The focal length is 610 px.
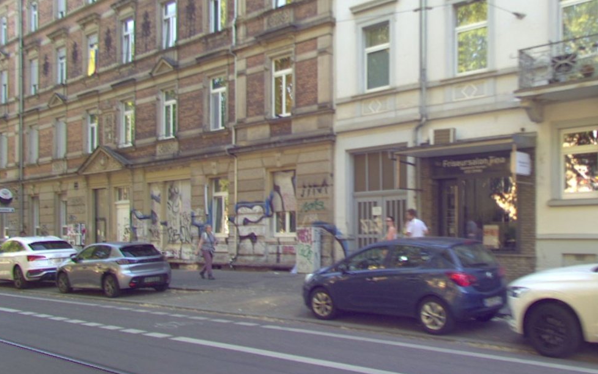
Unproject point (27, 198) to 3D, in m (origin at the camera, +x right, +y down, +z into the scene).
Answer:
(-14.99, 0.66, 35.06)

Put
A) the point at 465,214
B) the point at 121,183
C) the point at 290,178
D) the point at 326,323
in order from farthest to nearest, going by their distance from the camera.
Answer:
the point at 121,183 → the point at 290,178 → the point at 465,214 → the point at 326,323

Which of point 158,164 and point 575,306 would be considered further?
point 158,164

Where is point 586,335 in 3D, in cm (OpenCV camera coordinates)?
(368, 184, 746)

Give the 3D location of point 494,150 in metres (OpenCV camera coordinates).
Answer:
(5.06, -0.92, 15.57)

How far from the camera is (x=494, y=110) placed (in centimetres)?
1561

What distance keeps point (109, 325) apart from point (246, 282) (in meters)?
7.13

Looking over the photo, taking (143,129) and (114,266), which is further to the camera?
(143,129)

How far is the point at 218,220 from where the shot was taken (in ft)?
80.0

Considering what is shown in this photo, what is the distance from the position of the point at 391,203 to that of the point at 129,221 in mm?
14073

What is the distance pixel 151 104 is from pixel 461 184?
607 inches

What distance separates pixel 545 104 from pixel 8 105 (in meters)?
31.6

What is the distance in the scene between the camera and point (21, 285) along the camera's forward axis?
19.9 m

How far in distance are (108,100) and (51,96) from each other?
5.87 m

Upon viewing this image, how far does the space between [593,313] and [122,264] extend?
12.3m

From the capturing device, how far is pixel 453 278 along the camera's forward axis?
9.18 metres

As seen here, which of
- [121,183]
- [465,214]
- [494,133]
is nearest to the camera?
[494,133]

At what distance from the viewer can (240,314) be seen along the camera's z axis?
12.6 metres

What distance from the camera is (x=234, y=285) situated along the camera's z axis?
17488 mm

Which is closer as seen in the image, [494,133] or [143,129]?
[494,133]

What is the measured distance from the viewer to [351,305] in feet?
34.9

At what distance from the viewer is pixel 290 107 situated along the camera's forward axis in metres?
21.6

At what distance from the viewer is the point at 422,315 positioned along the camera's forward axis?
9531 mm
